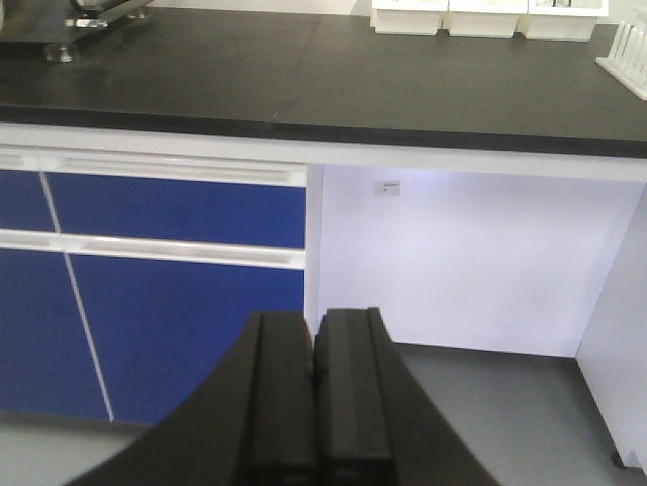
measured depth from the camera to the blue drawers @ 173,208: 75.4 cm
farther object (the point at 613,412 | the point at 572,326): the point at 572,326
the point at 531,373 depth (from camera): 121.2 cm
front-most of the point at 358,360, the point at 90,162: the point at 358,360
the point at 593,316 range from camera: 113.4 cm
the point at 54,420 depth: 110.8 cm
